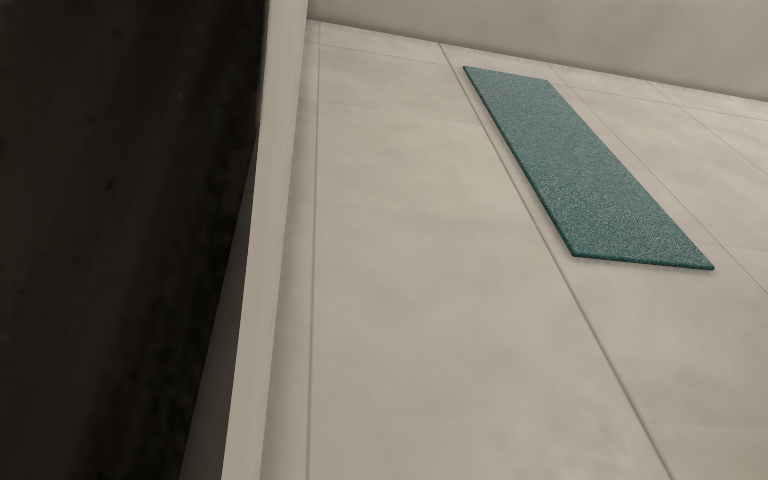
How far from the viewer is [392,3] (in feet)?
5.970

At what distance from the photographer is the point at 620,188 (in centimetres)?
121.5

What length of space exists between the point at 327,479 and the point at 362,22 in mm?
1684

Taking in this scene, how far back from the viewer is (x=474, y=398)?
0.662 m

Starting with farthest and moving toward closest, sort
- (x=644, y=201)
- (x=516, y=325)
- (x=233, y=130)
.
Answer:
(x=644, y=201)
(x=516, y=325)
(x=233, y=130)

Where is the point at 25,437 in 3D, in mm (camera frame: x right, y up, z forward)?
(-125, -69, 175)

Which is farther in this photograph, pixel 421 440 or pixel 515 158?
pixel 515 158

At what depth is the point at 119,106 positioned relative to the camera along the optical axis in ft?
0.771

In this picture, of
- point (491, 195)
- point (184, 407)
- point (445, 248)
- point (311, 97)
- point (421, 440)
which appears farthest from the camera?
point (311, 97)

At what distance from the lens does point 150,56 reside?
275 millimetres

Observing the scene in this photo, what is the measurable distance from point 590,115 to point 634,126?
0.480 feet

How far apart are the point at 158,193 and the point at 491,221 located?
774 millimetres

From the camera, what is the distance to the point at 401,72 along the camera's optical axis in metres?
1.583

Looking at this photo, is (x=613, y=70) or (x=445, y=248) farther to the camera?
(x=613, y=70)

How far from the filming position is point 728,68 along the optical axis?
6.880 ft

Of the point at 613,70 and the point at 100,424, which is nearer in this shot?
the point at 100,424

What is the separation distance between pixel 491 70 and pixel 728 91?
1.186 m

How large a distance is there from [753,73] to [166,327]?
2.564 metres

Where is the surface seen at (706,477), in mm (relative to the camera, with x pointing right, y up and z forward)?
(408, -301, 637)

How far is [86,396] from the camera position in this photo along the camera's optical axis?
23.0cm

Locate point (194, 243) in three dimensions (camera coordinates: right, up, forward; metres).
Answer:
(-0.176, -0.003, 0.467)

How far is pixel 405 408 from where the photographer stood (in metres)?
0.629

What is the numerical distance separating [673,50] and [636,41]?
17.3 centimetres
